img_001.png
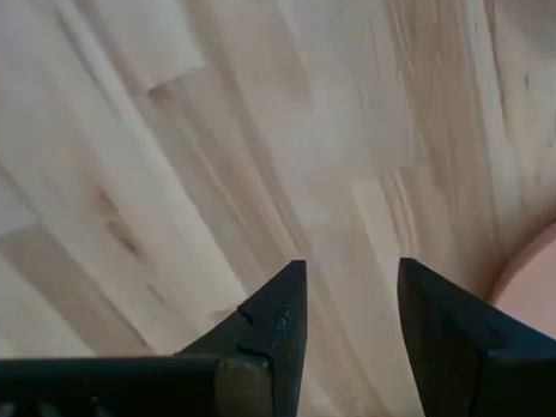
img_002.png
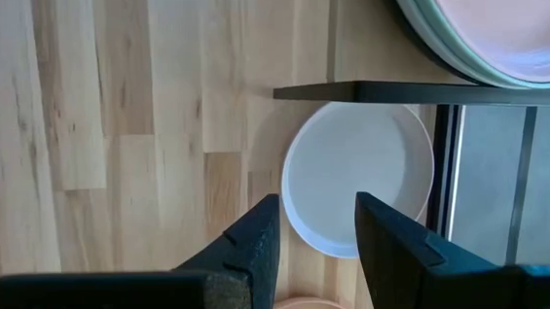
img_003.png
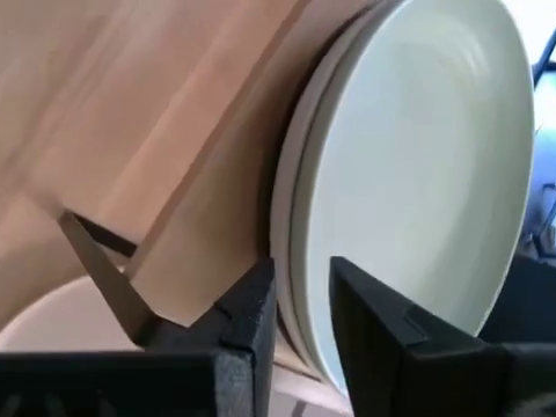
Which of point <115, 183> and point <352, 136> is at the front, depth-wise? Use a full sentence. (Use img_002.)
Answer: Between point <115, 183> and point <352, 136>, the one closer to the camera is point <115, 183>.
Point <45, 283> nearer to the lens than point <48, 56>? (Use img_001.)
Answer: no
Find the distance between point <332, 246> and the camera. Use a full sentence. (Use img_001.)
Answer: The photo places point <332, 246> at a depth of 9.4 inches.
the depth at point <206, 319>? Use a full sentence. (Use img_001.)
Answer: The camera's distance to point <206, 319> comes out to 10.9 inches.
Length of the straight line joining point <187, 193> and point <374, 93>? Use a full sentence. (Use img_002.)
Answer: The Euclidean distance from point <187, 193> to point <374, 93> measures 8.9 inches.
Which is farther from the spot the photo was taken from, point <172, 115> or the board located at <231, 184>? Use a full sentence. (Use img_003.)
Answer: Of point <172, 115> and the board located at <231, 184>, the one sitting further away is point <172, 115>.
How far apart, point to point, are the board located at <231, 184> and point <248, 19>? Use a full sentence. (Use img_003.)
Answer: Taking depth into account, the board located at <231, 184> and point <248, 19> are 8.5 inches apart.
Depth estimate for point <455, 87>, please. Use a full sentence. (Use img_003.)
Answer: Looking through the camera, point <455, 87> is about 8.1 inches away.
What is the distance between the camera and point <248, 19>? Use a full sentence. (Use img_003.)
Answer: The camera is separated from point <248, 19> by 12.3 inches.
